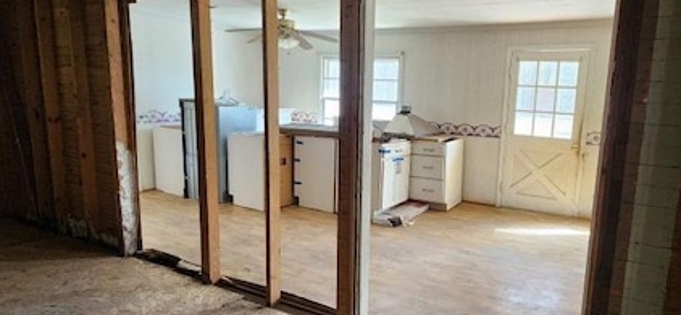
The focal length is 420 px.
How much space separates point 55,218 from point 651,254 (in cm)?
446

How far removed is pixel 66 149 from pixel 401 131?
326 cm

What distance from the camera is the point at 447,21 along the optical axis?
16.0 ft

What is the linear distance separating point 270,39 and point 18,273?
2396 millimetres

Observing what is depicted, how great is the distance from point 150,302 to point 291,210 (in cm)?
229

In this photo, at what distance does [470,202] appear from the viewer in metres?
5.40

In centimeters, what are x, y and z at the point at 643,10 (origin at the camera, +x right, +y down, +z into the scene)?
(108, -53, 137)

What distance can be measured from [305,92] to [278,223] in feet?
14.3

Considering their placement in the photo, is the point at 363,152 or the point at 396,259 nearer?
the point at 363,152

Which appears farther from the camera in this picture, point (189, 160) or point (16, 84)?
point (189, 160)

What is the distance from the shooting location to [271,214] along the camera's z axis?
8.50 feet

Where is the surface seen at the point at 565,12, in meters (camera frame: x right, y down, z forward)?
(2.24, -1.44, 3.92)

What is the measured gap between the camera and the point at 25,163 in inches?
169

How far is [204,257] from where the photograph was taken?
2.99 metres

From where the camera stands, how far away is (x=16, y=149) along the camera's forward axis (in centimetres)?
431

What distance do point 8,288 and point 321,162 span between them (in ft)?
9.06

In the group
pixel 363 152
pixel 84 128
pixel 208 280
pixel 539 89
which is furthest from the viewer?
pixel 539 89

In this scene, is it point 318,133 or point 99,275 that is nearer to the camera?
point 99,275

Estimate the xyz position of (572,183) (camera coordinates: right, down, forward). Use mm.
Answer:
(2744, 303, 4632)

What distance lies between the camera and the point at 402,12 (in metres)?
4.45

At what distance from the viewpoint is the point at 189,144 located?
213 inches

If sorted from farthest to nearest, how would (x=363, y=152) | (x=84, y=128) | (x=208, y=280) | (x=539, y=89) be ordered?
1. (x=539, y=89)
2. (x=84, y=128)
3. (x=208, y=280)
4. (x=363, y=152)

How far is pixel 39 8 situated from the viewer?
369cm
